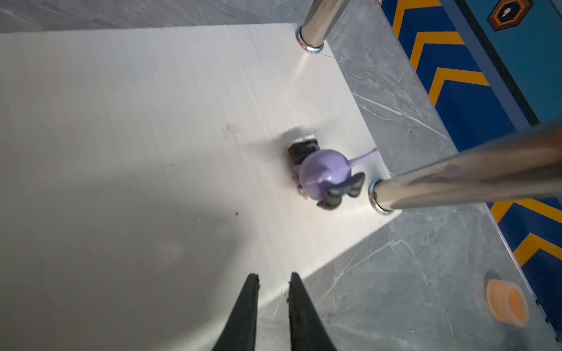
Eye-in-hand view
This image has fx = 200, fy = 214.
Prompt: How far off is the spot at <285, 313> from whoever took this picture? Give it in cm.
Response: 18.7 cm from the camera.

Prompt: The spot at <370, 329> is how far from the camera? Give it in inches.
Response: It's 8.3 in away.

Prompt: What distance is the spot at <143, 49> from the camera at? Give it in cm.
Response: That's 13.9 cm.

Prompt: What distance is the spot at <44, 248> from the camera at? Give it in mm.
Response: 98 mm.

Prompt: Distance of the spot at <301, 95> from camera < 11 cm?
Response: no

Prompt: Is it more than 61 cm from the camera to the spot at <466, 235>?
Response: no

